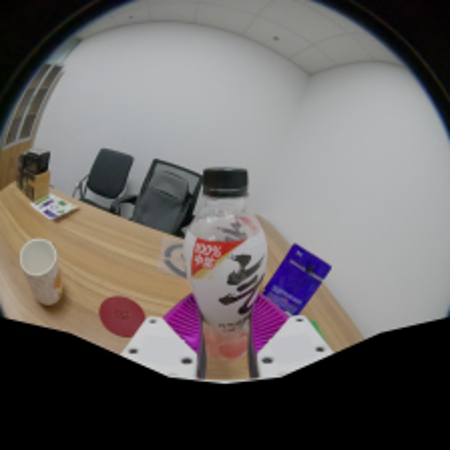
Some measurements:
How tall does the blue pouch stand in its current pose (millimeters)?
About 179 mm

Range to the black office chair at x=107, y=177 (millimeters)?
About 1152 mm

